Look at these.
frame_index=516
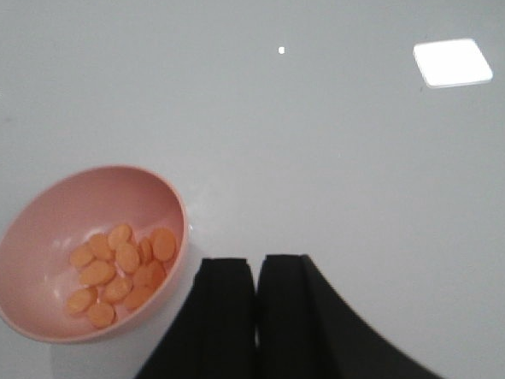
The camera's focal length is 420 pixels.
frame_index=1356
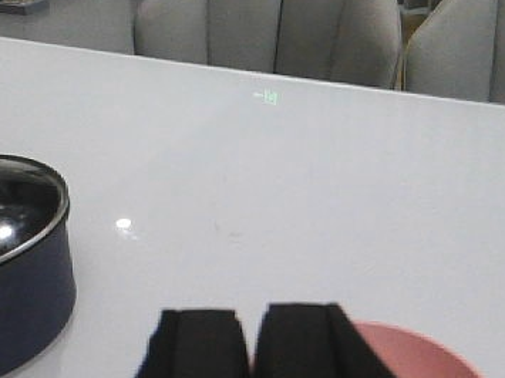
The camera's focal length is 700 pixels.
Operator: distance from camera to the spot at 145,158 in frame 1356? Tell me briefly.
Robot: Looks like 74.7 cm.
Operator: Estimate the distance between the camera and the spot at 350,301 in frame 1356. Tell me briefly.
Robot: 52.4 cm, roughly.
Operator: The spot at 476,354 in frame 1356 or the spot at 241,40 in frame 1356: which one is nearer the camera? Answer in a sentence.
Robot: The spot at 476,354 in frame 1356 is nearer.
